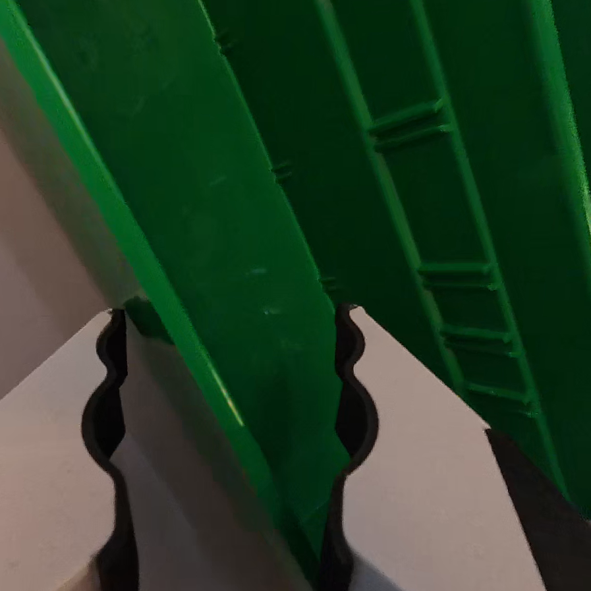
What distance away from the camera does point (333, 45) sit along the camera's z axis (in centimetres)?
16.2

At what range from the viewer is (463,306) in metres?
0.175

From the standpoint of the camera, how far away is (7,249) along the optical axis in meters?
0.158

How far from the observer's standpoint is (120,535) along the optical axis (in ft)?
0.217

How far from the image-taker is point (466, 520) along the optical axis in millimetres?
74

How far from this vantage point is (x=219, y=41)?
187mm

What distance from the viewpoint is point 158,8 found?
0.578 ft

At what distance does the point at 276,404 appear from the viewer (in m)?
0.204
